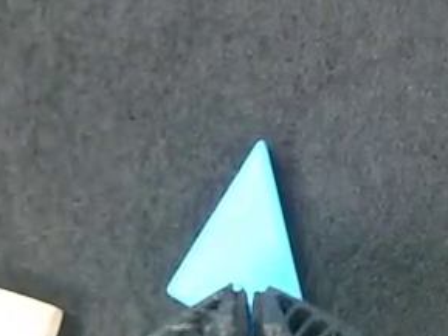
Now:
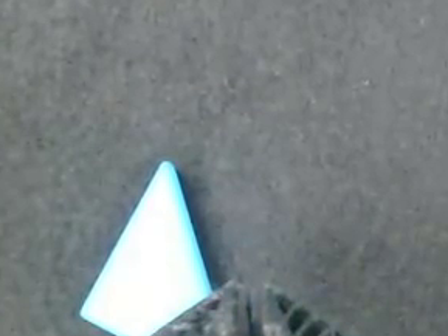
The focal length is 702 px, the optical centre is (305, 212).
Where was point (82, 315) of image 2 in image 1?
[168, 290]
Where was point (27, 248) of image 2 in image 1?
[113, 220]
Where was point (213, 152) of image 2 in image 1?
[305, 134]
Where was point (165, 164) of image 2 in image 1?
[259, 143]
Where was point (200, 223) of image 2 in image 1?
[289, 206]
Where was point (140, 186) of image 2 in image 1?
[230, 164]
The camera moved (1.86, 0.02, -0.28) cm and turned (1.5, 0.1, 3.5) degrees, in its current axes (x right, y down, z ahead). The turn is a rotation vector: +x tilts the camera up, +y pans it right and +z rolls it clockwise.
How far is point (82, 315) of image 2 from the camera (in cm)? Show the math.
In image 1: (168, 290)
Lens distortion: small
Corrected for the turn = (168, 290) rotated by (-1.5, -0.1, -3.5) degrees = (172, 317)
Disparity in x = 172 - 82 = 90 px
Pixels from centre = 172 - 305 = -133 px
Depth = (focal length · move right - pixels from centre · move ahead) / disparity = (702 · 1.86 - (-133) · (-0.28)) / 90 = (1305.72 - 37.24) / 90 = 1268.48 / 90 = 14.1 cm
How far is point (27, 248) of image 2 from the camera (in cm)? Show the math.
In image 1: (113, 220)
Lens distortion: small
Corrected for the turn = (113, 220) rotated by (-1.5, -0.1, -3.5) degrees = (113, 250)
Disparity in x = 113 - 27 = 86 px
Pixels from centre = 113 - 305 = -192 px
Depth = (focal length · move right - pixels from centre · move ahead) / disparity = (702 · 1.86 - (-192) · (-0.28)) / 86 = (1305.72 - 53.76) / 86 = 1251.96 / 86 = 14.6 cm
